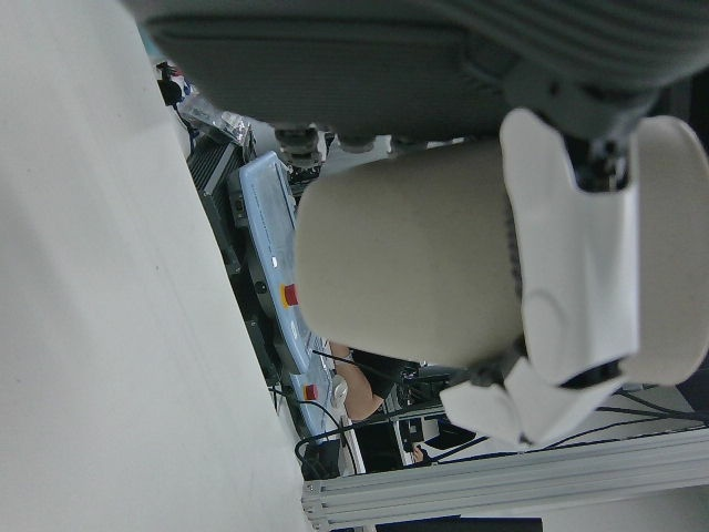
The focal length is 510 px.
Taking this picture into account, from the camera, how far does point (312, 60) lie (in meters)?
0.081

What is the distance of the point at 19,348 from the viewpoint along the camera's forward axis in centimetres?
26.2

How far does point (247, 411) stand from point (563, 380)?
493mm

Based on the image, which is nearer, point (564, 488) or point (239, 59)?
point (239, 59)

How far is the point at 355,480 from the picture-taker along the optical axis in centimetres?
65.9

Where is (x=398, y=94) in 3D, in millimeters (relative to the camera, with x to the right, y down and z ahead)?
(7, -29, 88)

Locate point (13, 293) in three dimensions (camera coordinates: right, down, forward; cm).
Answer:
(-17.7, 1.5, 26.5)

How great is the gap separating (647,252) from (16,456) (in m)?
0.284

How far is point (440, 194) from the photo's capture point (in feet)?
0.369

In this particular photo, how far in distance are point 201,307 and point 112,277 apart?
13.1cm

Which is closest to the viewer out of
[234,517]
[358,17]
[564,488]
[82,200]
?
[358,17]

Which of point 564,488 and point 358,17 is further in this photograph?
point 564,488

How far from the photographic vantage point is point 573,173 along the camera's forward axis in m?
0.076

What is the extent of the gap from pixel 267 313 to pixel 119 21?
378mm

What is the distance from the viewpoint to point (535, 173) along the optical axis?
0.260 feet

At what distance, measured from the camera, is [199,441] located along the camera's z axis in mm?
430

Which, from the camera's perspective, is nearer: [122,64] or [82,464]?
[82,464]

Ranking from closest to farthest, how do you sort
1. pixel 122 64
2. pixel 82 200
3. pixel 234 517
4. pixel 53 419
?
1. pixel 53 419
2. pixel 82 200
3. pixel 122 64
4. pixel 234 517

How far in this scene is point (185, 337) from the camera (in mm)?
437

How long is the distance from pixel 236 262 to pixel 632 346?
591 millimetres

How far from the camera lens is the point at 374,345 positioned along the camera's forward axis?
126 millimetres

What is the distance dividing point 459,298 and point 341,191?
1.54 inches

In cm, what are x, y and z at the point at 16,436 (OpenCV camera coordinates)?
(-16.7, 8.4, 25.0)
